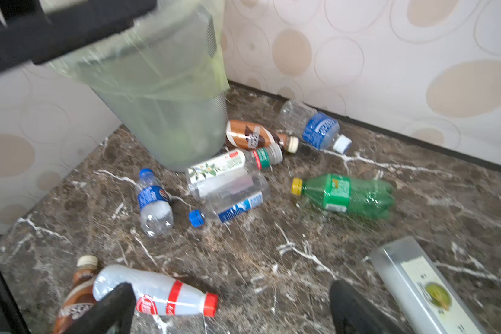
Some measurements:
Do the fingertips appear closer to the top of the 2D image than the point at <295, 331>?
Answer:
Yes.
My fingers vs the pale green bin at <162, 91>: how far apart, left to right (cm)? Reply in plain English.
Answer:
9.8 centimetres to the left or so.
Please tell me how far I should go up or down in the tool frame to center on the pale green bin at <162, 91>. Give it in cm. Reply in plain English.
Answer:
Nudge it 5.8 centimetres up.
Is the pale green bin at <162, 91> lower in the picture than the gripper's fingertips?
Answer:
No.
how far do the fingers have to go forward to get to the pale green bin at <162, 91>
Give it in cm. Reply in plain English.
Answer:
Around 25.5 centimetres forward.
